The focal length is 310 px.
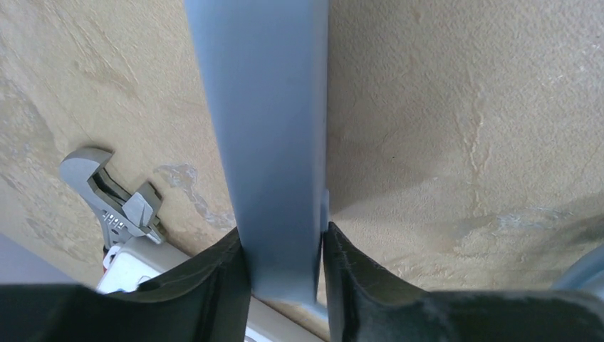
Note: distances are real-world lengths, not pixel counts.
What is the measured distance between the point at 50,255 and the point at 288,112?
441mm

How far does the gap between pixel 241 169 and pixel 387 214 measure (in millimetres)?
83

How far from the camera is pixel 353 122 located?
118 millimetres

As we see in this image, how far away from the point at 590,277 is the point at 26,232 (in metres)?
0.480

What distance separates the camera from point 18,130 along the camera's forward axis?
206 mm

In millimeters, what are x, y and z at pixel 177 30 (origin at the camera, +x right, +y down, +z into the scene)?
(-50, -56, 118)

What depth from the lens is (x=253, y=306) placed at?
23.6 centimetres

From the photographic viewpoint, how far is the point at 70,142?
19.5cm

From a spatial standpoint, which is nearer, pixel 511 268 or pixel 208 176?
pixel 511 268

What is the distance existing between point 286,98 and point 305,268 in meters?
0.068

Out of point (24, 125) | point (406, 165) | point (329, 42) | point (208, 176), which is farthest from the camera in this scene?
point (24, 125)

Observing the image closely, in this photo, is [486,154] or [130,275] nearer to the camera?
[486,154]

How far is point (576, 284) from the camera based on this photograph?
0.392 ft

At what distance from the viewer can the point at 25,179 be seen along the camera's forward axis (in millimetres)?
254

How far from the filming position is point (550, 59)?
0.278 feet

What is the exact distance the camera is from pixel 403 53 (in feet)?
0.317

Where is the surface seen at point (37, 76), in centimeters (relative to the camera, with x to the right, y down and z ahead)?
(-14.6, -5.3, 16.4)

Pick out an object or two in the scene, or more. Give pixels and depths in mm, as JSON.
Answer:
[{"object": "grey-blue power strip", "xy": [260, 107], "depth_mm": 72}]
